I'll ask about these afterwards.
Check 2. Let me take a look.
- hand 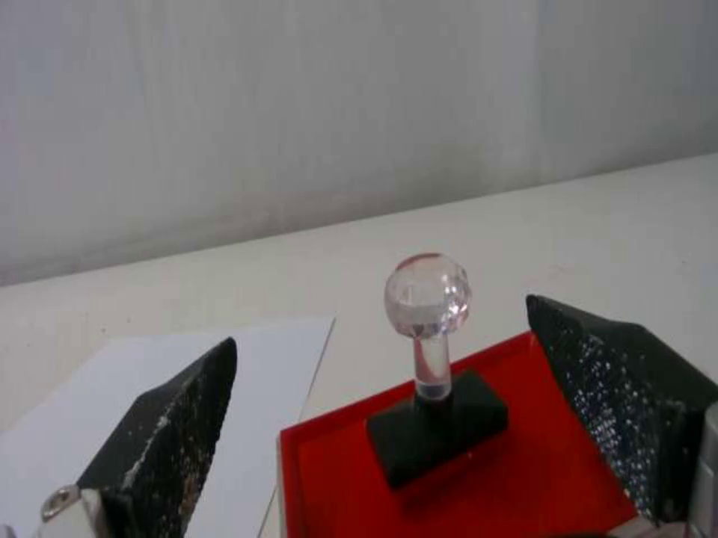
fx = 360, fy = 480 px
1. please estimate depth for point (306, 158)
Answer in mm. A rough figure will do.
approx. 471 mm
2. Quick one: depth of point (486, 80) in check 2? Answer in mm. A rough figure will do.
approx. 424 mm
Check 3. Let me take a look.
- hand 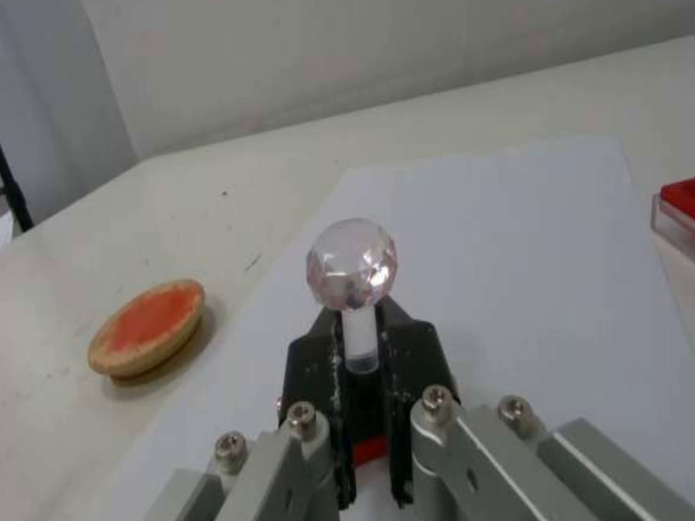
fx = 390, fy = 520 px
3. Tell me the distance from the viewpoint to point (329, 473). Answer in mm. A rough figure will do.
approx. 89 mm
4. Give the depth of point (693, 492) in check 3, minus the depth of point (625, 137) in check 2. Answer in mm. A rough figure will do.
-322 mm
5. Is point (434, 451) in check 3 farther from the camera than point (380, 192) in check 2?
no
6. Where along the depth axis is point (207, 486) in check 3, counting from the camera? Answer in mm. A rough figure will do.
approx. 76 mm
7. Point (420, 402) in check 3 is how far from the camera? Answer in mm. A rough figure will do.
approx. 88 mm
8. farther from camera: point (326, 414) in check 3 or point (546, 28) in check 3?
point (546, 28) in check 3
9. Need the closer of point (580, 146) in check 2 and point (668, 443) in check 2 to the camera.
point (668, 443) in check 2
